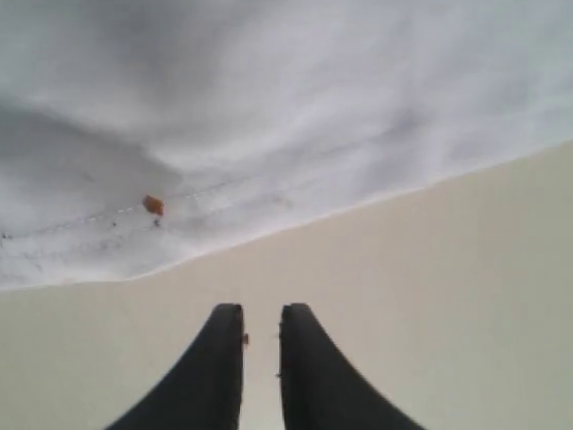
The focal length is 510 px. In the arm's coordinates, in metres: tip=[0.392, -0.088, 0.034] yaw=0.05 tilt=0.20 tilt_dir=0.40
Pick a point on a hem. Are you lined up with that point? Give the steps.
Hem: at (240, 224)
Where the gripper would land: (228, 247)
Error right in the image ≈ 0.004 m
Error up in the image ≈ 0.008 m
Image right, in the arm's axes = (cos(yaw), sin(yaw)) = (cos(0.05), sin(0.05)) = (0.999, 0.050)
Image up, in the arm's axes = (-sin(yaw), cos(yaw)) = (-0.050, 0.999)
Move = error right · image right + error up · image up = 0.004 · (0.999, 0.050) + 0.008 · (-0.050, 0.999) = (0.004, 0.008) m
Target = tip + move = (0.392, -0.088) + (0.004, 0.008) = (0.396, -0.080) m
Length of the move = √(0.004² + 0.008²) = 0.009 m
Lined up (within 0.02 m)? 0.009 < 0.02, so yes
